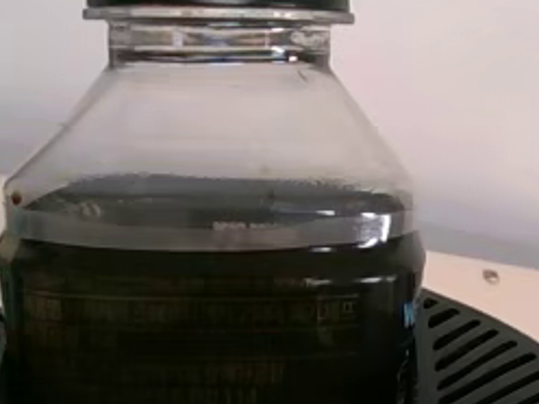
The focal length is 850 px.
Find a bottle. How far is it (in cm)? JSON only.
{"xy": [214, 257], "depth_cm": 9.8}
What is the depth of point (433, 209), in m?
0.787
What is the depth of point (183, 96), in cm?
10.7
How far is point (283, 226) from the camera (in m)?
0.099
